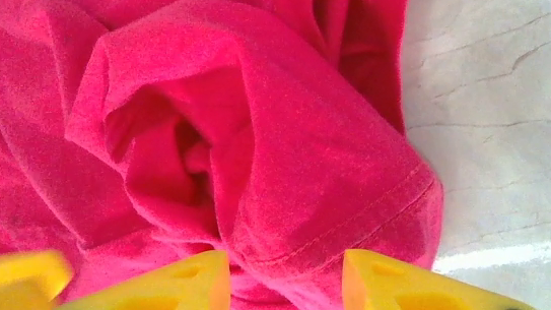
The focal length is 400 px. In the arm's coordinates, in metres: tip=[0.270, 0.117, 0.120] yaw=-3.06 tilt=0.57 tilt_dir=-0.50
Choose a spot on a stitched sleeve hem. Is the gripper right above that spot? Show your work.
Stitched sleeve hem: at (347, 225)
Going straight down, the gripper lands at: (339, 216)
Gap right in the image ≈ 0.003 m
Gap up in the image ≈ -0.003 m
Image right, in the arm's axes = (cos(yaw), sin(yaw)) = (cos(-3.06), sin(-3.06)) = (-0.997, -0.082)
Image up, in the arm's axes = (-sin(yaw), cos(yaw)) = (0.082, -0.997)
Move = gap right × image right + gap up × image up = 0.003 × (-0.997, -0.082) + (-0.003) × (0.082, -0.997) = (-0.003, 0.003) m
Target = tip + move = (0.270, 0.117) + (-0.003, 0.003) = (0.267, 0.120) m
Distance to move = √((-0.003)² + 0.003²) = 0.004 m
Lined up (within 0.02 m)? 0.004 < 0.02, so yes
